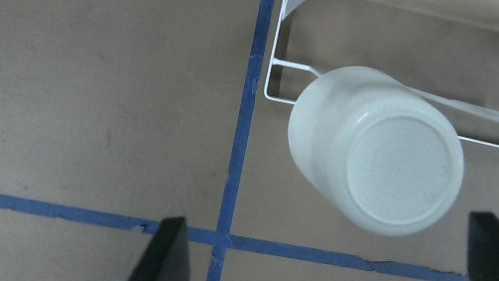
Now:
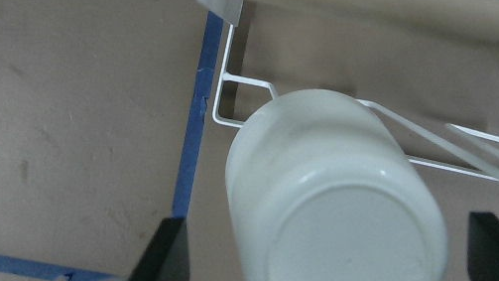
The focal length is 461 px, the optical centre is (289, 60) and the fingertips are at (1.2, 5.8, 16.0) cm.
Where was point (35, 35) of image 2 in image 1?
[117, 27]
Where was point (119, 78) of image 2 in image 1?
[186, 63]
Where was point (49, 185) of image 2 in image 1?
[128, 150]
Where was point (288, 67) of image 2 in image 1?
[322, 54]
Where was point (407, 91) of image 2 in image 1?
[420, 73]
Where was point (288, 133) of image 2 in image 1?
[348, 90]
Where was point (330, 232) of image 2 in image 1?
[386, 148]
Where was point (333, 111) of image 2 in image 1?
[377, 77]
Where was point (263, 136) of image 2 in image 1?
[328, 94]
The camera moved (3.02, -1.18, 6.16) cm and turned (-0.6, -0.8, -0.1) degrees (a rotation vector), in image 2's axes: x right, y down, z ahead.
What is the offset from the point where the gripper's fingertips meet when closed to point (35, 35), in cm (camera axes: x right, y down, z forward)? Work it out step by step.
Match in image 1: (117, 27)
Lens distortion: small
Corrected for the turn = (117, 27) rotated by (0.6, 0.8, 0.1) degrees = (124, 22)
Disparity in x = 124 - 35 = 89 px
Pixels from centre = 124 - 289 = -165 px
Depth = (focal length × move right - pixels from centre × move ahead) / disparity = (461 × 3.02 - (-165) × 6.16) / 89 = (1392.22 - (-1016.4)) / 89 = 2408.62 / 89 = 27.1 cm
Right of the camera = (x - centre x) × depth / focal length = (35 - 289) × 27.1 / 461 = -14.9 cm
Down from the camera = (y - centre y) × depth / focal length = (35 - 60) × 27.1 / 461 = -1.5 cm
Offset = (right, down, depth) - fingertips = (-14.9, -1.5, 27.1) - (1.2, 5.8, 16.0) = (-16.1, -7.3, 11.1) cm
Between the fingers? no
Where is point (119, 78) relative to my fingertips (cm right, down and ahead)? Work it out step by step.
Match in image 1: (186, 63)
Lens distortion: small
Corrected for the turn = (186, 63) rotated by (0.6, 0.8, 0.1) degrees = (193, 58)
Disparity in x = 193 - 119 = 74 px
Pixels from centre = 193 - 289 = -96 px
Depth = (focal length × move right - pixels from centre × move ahead) / disparity = (461 × 3.02 - (-96) × 6.16) / 74 = (1392.22 - (-591.36)) / 74 = 1983.58 / 74 = 26.8 cm
Right of the camera = (x - centre x) × depth / focal length = (119 - 289) × 26.8 / 461 = -9.9 cm
Down from the camera = (y - centre y) × depth / focal length = (78 - 60) × 26.8 / 461 = 1.0 cm
Offset = (right, down, depth) - fingertips = (-9.9, 1.0, 26.8) - (1.2, 5.8, 16.0) = (-11.1, -4.8, 10.8) cm
Between the fingers? no
